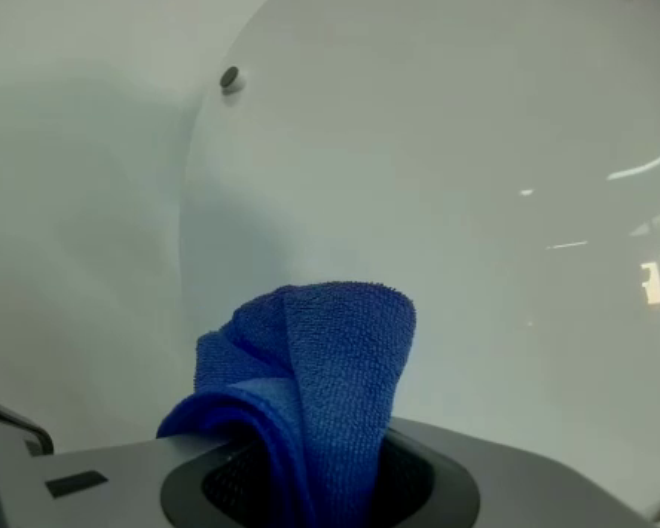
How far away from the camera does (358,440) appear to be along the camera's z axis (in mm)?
65

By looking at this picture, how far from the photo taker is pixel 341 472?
0.203 feet

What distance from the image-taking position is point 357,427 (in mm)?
67

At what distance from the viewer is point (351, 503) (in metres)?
0.058

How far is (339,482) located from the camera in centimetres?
6.1

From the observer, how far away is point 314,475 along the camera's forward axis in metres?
0.063

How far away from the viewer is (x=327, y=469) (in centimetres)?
6.2

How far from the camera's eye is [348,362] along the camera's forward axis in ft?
0.261

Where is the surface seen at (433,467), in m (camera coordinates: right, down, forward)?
(0.032, 0.060, 0.047)

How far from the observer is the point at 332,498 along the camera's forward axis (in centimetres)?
5.9
